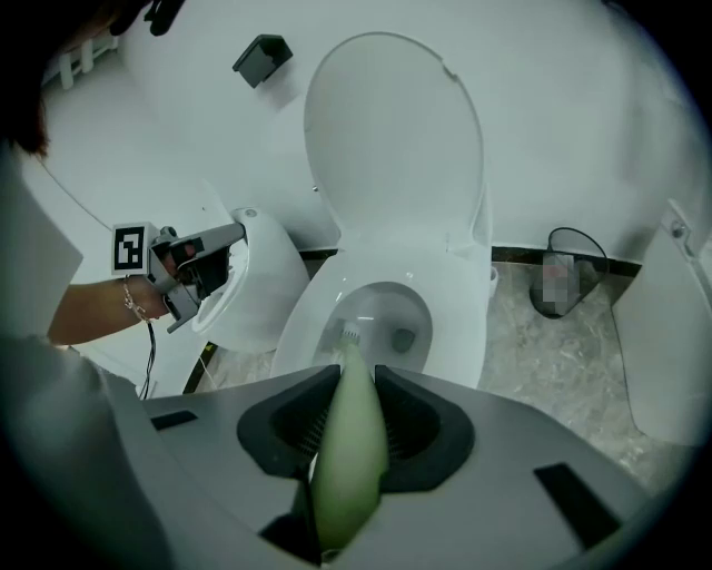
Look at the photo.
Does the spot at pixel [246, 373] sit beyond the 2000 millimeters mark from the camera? No.
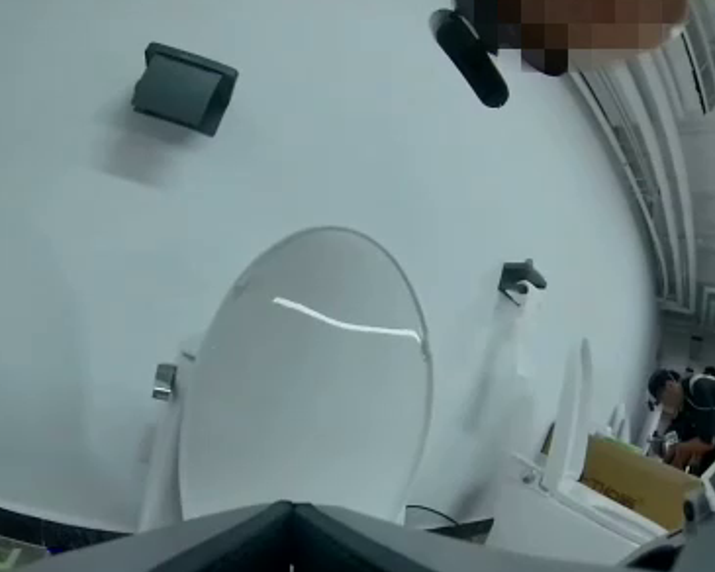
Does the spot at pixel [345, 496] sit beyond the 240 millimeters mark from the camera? Yes.
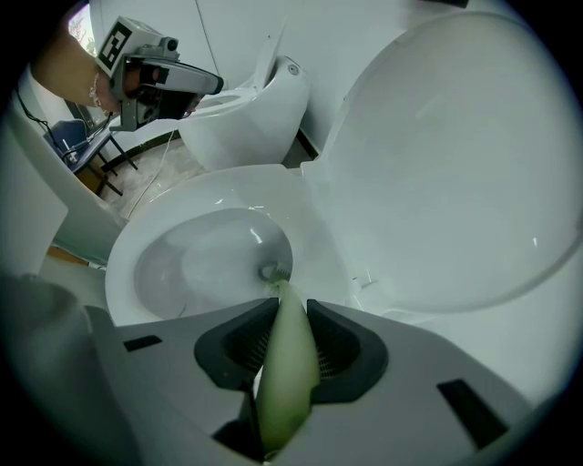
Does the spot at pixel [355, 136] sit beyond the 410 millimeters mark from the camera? No.
